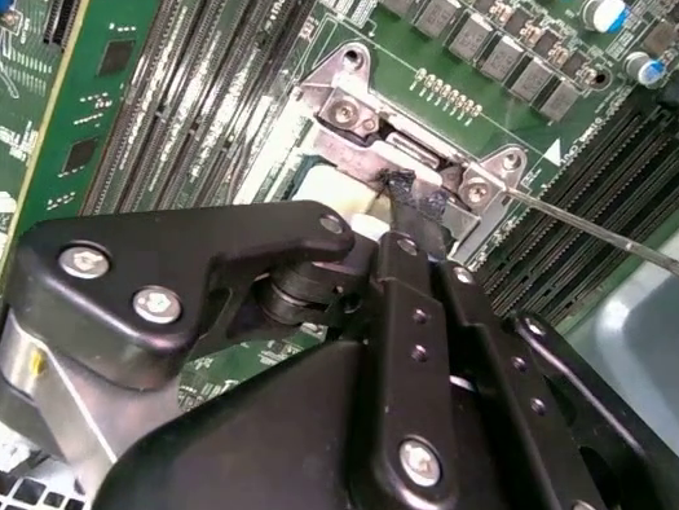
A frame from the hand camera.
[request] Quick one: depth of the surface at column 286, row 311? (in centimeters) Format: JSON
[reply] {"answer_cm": 10.9}
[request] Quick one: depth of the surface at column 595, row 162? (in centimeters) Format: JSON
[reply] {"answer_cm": 14.8}
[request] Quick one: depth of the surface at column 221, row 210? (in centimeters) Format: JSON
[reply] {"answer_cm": 9.9}
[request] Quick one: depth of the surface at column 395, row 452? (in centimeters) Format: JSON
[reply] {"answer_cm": 6.2}
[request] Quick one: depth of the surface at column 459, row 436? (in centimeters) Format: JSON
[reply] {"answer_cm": 8.0}
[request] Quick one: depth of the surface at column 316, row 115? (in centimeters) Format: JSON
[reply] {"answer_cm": 14.5}
